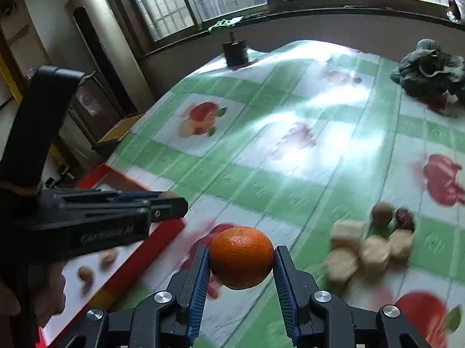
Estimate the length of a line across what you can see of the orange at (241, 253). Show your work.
Physical size ≈ 3.3 cm
Edge pixels: (241, 226), (241, 289)
Size in the image = 289 - 226 = 63 px
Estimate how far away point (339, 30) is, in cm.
90.7
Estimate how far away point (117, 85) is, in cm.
159.5
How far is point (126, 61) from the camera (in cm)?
157.4
